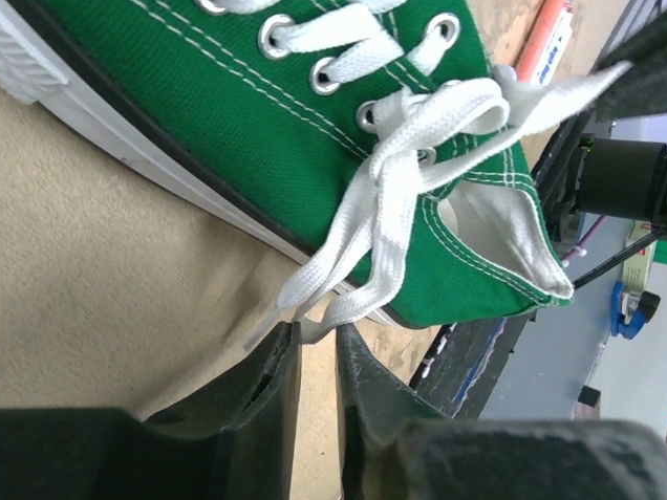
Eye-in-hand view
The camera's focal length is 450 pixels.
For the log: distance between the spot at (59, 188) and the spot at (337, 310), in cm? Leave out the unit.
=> 7.7
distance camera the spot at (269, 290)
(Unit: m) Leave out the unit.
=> 0.160
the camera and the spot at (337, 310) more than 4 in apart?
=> yes
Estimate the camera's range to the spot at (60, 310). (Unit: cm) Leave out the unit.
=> 10.9
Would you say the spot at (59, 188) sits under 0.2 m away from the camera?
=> yes
